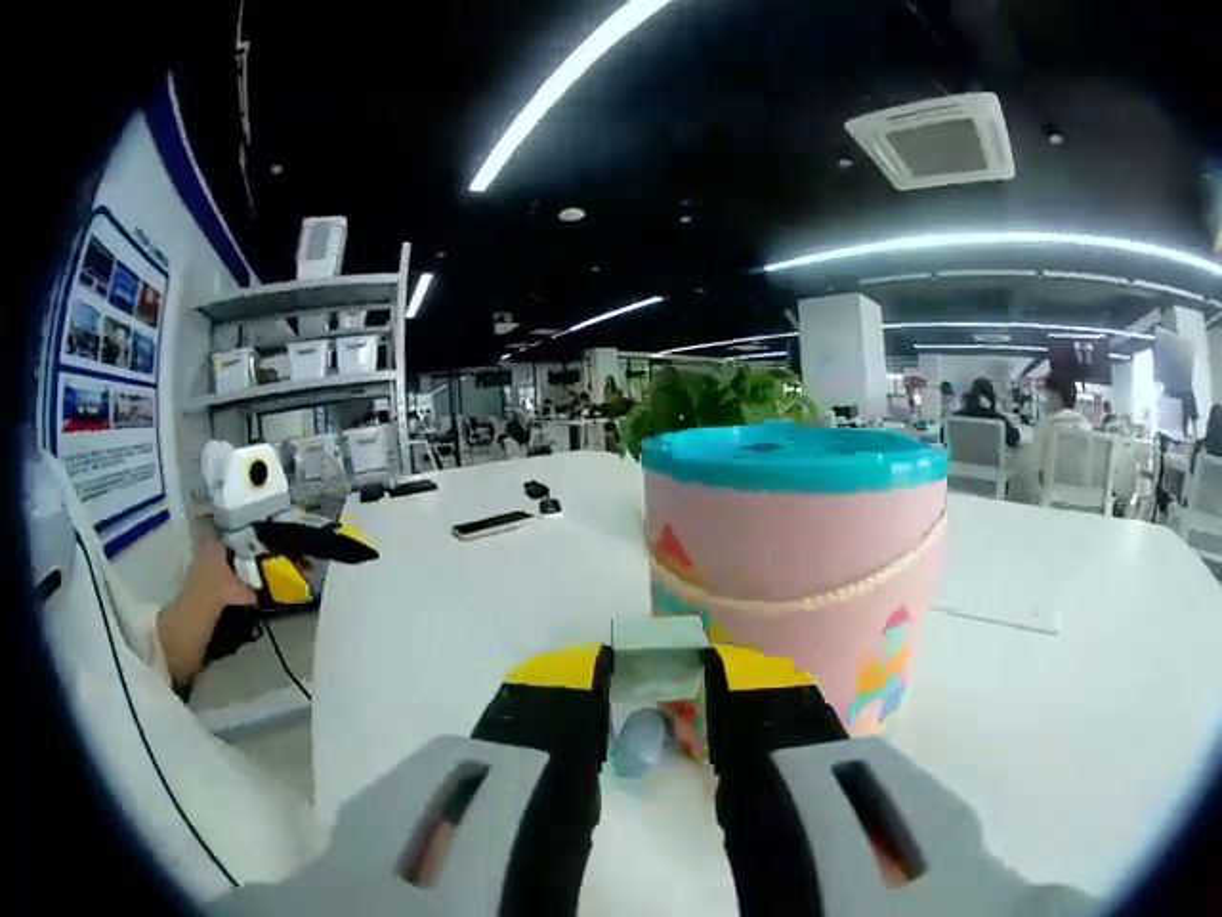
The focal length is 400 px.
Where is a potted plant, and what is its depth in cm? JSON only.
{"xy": [701, 396], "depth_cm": 59.7}
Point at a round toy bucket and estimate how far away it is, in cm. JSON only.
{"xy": [795, 535], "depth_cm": 16.1}
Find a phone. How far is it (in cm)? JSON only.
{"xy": [499, 524], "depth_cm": 74.5}
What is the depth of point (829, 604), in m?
0.160
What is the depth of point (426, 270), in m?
3.621
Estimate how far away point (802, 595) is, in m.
0.163
